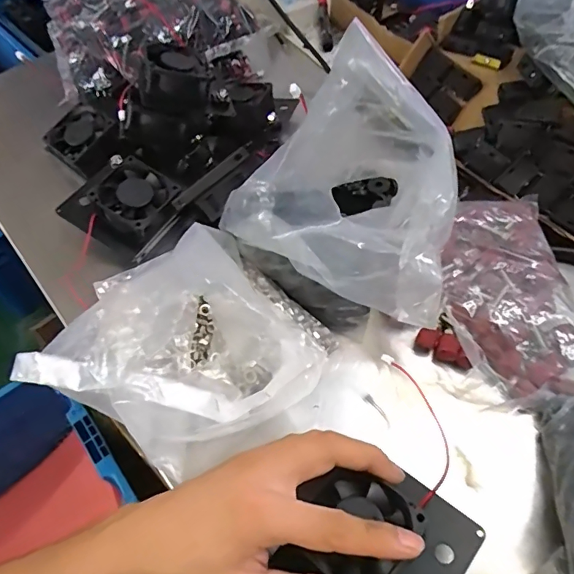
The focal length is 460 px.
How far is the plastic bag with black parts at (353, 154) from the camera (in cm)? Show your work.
Opposite edges: (365, 27), (222, 230)
True span: about 18.1 cm
Span in the image = sqrt((365 - 222)^2 + (230 - 27)^2) = 248 px
Distance from the camera = focal length * true span / span in the image = 460 * 18.1 / 248 = 33.6 cm
